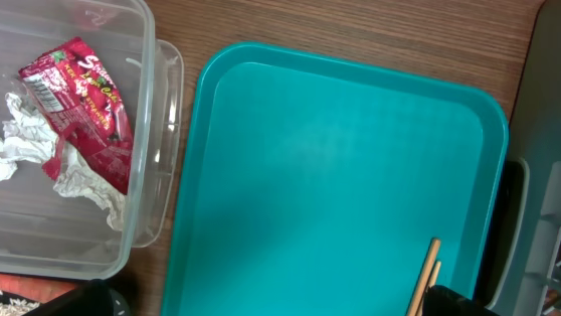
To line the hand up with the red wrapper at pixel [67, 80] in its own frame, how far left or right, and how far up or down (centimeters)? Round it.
left: 17 / up: 3

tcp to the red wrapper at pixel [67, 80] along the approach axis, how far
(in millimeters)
209

